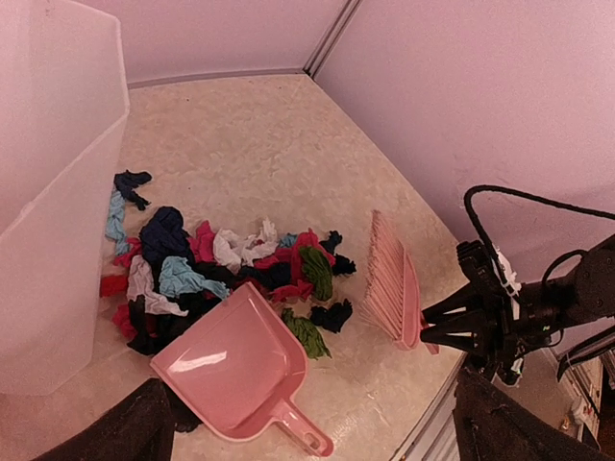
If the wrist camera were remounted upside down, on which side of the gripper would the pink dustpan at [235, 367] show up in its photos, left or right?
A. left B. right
B
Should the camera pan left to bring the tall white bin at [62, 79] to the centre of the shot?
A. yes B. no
A
